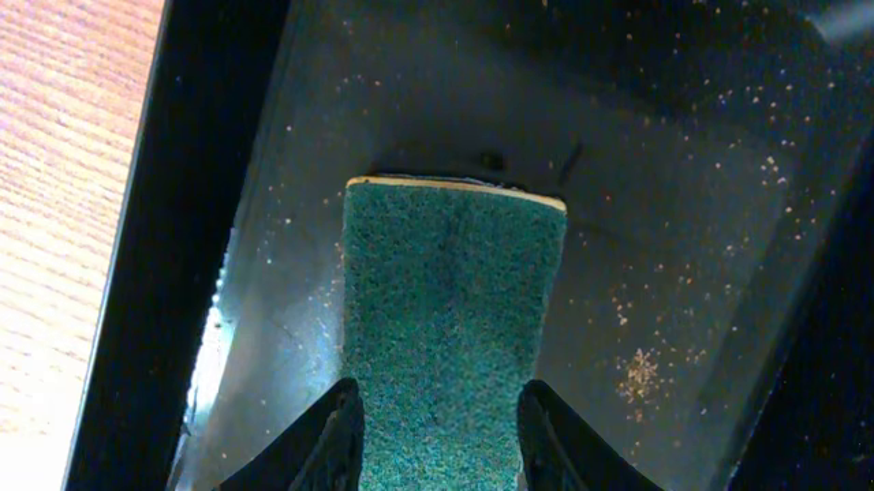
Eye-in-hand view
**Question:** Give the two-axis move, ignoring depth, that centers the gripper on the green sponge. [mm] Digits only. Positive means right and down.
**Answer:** 4, -32

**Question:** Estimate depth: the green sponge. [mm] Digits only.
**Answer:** 94

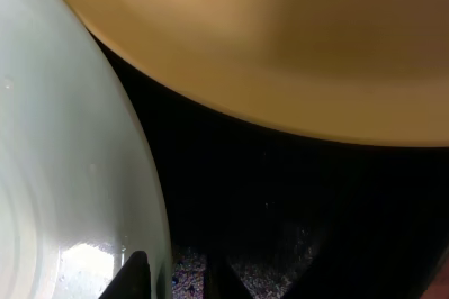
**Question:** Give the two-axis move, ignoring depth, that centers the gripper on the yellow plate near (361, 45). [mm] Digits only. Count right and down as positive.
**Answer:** 46, -57

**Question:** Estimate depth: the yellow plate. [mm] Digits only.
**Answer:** 88

